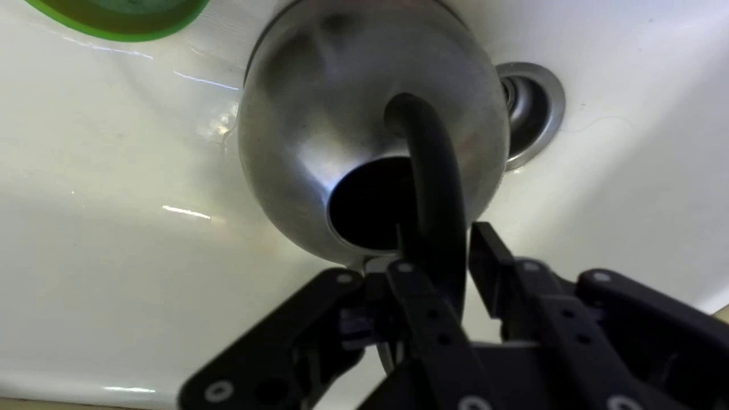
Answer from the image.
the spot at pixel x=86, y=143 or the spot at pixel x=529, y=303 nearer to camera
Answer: spot at pixel x=529, y=303
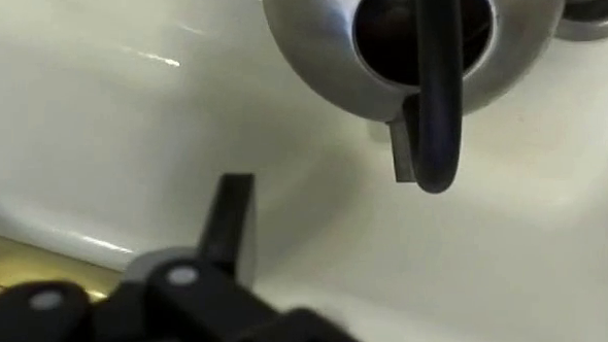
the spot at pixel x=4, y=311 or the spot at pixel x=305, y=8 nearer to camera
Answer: spot at pixel x=4, y=311
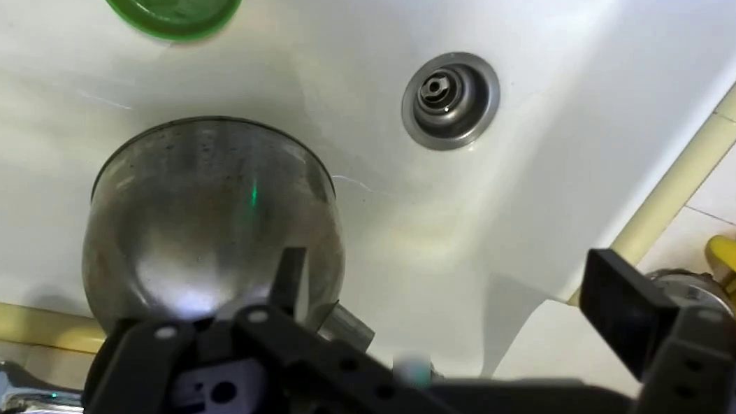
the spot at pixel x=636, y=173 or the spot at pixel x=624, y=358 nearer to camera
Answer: spot at pixel x=624, y=358
